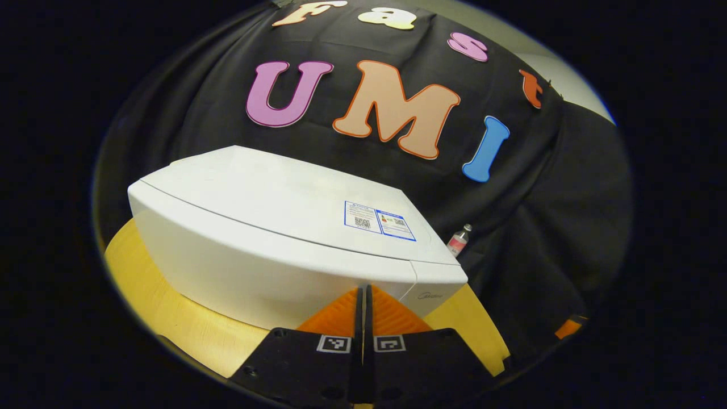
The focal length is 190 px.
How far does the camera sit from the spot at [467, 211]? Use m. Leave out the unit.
0.607
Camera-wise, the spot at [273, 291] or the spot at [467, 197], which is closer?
spot at [273, 291]
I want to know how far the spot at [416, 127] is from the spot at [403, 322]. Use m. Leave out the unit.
0.555
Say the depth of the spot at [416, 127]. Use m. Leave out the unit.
0.488
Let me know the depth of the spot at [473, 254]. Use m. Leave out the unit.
0.721
